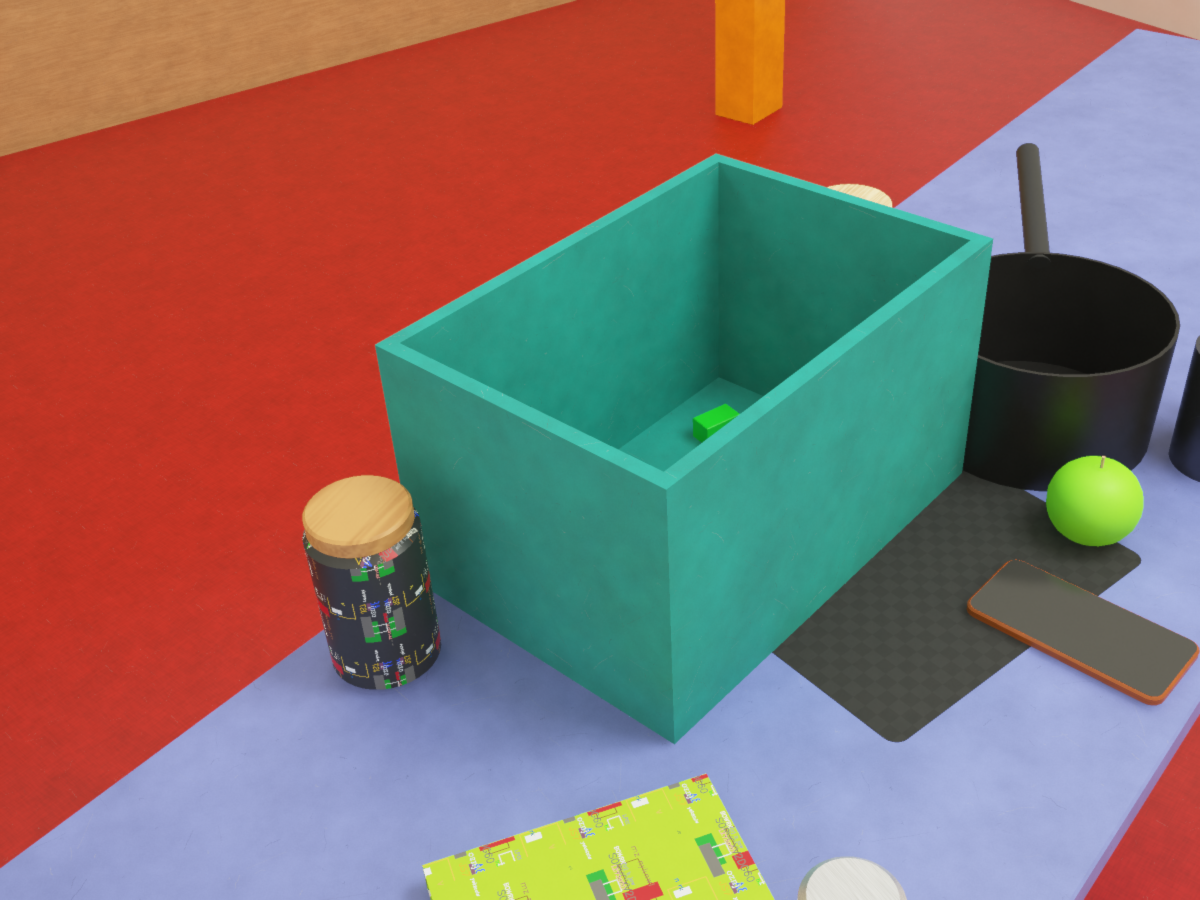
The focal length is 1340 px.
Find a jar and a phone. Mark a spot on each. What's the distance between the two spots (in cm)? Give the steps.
Jar: at (372, 581), depth ≈ 89.6 cm
Phone: at (1084, 631), depth ≈ 96.0 cm
Offset in the image plane ≈ 50.0 cm
Depth offset = 96.0 − 89.6 = 6.4 cm
Distance = √(offset in the image plane² + depth offset²) = √(50.0² + 6.4²) = 50.4 cm
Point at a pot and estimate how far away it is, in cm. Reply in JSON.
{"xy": [1063, 337], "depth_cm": 122.2}
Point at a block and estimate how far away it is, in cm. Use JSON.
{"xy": [712, 421], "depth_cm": 116.5}
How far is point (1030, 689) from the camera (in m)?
0.930
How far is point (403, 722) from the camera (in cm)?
93.7
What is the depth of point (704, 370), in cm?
123.3
